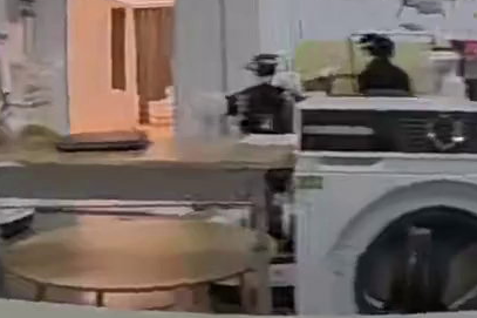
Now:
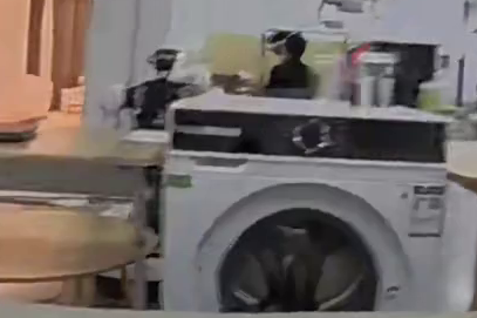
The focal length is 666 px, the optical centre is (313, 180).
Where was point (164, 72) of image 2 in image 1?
[266, 77]
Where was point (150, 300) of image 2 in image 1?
[280, 305]
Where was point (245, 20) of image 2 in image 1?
[327, 26]
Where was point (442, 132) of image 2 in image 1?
out of view
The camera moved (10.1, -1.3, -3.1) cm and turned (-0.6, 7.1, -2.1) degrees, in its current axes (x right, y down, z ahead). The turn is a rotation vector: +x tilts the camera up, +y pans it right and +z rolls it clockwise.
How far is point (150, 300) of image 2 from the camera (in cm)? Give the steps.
Same point in image 1: (280, 305)
Lens distortion: too large to triangulate
Estimated depth ≈ 169.2 cm
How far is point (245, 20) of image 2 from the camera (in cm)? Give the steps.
Same point in image 1: (327, 26)
Lens distortion: small
Corrected for the turn = (327, 26) rotated by (0.6, -7.1, 2.1) degrees = (250, 17)
Shift in x = 250 - 245 = 5 px, too small to triangulate
Estimated depth ≈ 789.3 cm
